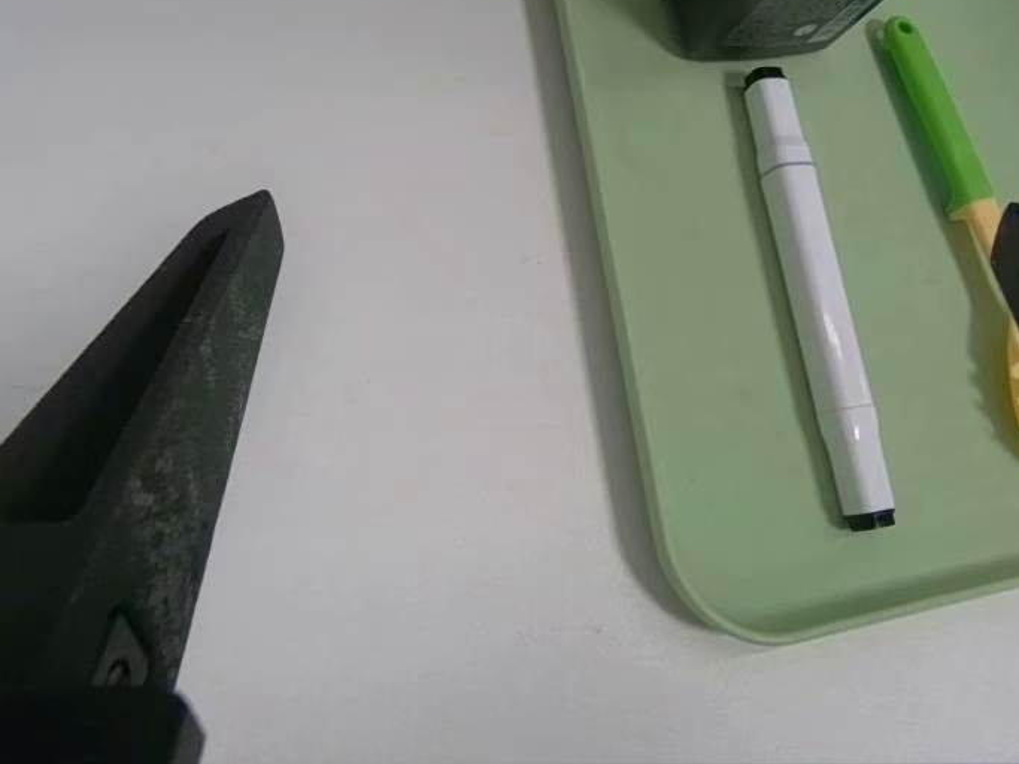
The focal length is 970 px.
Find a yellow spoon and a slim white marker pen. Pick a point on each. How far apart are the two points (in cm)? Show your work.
Yellow spoon: pixel (974, 209), depth ≈ 34.0 cm
Slim white marker pen: pixel (789, 179), depth ≈ 31.4 cm
Difference in the image plane ≈ 7.2 cm
Depth difference = 34.0 - 31.4 = 2.6 cm
Total distance = √(difference in the image plane² + depth difference²) = √(7.2² + 2.6²) = 7.7 cm
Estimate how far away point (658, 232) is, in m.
0.31
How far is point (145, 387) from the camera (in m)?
0.09
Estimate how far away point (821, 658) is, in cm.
28.2
